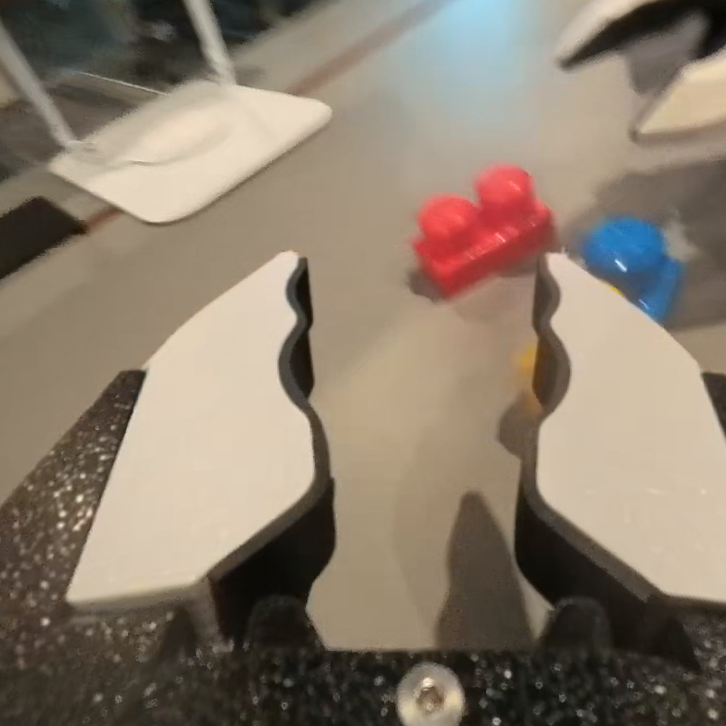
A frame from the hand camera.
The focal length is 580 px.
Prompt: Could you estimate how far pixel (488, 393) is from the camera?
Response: about 23.0 cm

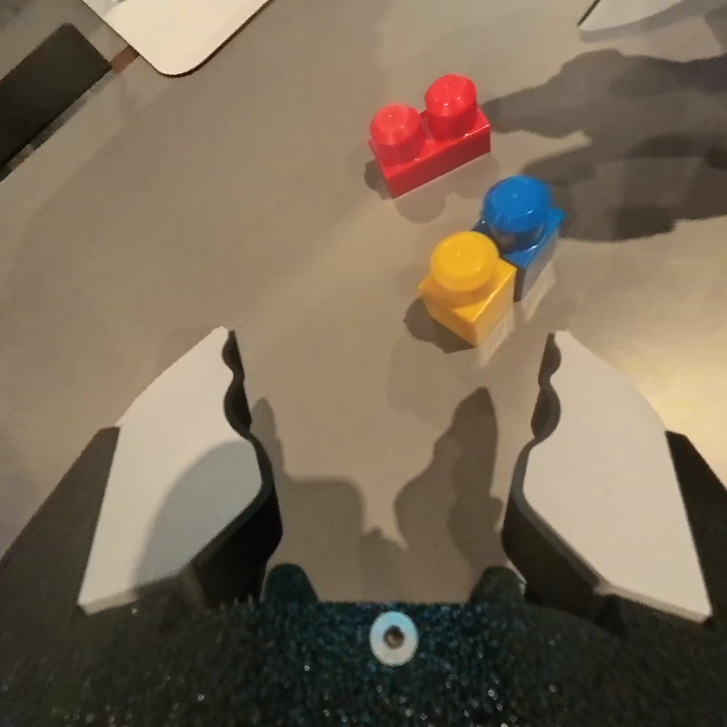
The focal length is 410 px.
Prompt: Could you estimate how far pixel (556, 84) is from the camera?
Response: about 23.2 cm

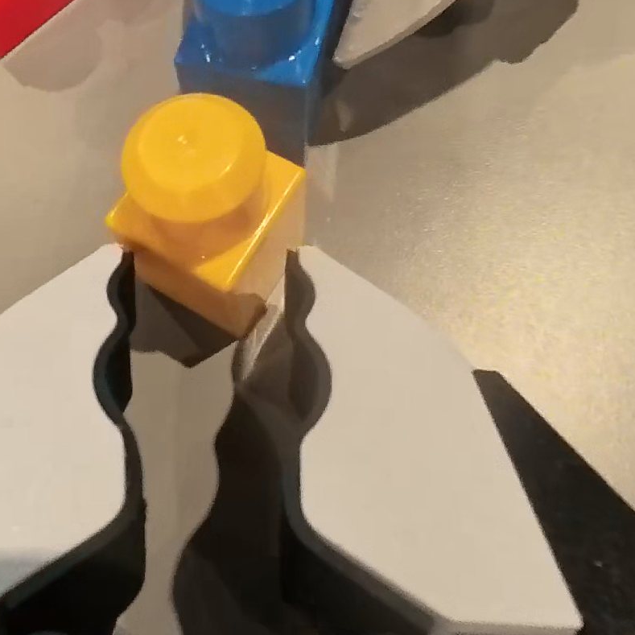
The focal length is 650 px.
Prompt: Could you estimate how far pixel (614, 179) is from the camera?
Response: about 18.0 cm

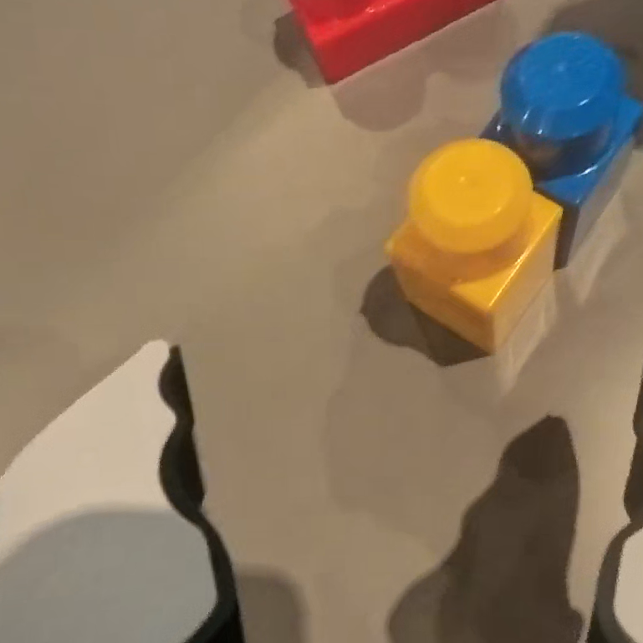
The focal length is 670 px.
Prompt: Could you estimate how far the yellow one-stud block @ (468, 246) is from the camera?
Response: about 14.3 cm

